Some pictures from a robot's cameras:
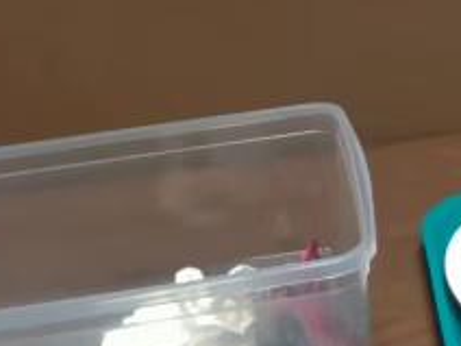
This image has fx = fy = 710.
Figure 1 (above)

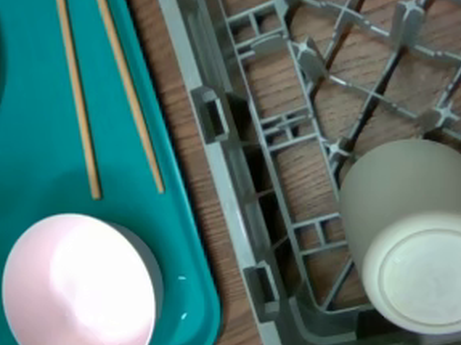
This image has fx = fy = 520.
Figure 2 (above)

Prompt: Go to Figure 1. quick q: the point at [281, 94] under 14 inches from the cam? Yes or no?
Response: no

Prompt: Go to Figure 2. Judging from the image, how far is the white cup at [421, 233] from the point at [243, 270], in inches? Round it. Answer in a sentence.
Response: The distance of the white cup at [421, 233] from the point at [243, 270] is about 4 inches.

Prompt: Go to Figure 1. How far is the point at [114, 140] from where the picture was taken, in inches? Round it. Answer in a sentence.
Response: Measured from the camera, the point at [114, 140] is 17 inches away.

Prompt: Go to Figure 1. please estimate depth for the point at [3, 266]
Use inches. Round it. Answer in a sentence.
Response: Along the camera's viewing axis, the point at [3, 266] is 19 inches out.

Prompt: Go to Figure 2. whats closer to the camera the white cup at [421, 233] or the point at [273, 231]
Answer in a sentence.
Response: In the depth comparison of the white cup at [421, 233] and the point at [273, 231], the closer one is the white cup at [421, 233].

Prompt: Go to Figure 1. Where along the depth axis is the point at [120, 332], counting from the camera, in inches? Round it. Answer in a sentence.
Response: The point at [120, 332] is at a depth of 11 inches.

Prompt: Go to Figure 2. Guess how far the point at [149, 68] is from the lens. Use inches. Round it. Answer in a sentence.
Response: Seen from the camera, the point at [149, 68] lies at a depth of 15 inches.

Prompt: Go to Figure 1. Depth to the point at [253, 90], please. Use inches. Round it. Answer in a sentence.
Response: The point at [253, 90] lies at roughly 24 inches from the camera.

